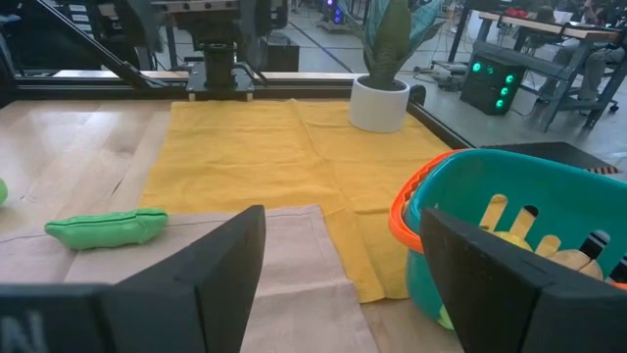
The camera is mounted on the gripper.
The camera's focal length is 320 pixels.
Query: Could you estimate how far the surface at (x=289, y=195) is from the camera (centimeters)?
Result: 37.3 centimeters.
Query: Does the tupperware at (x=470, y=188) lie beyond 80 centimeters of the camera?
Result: No.
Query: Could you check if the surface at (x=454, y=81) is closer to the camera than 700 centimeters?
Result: Yes.
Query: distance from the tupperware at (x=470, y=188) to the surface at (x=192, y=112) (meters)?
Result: 0.456 meters.
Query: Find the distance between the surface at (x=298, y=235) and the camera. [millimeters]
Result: 318 millimeters.
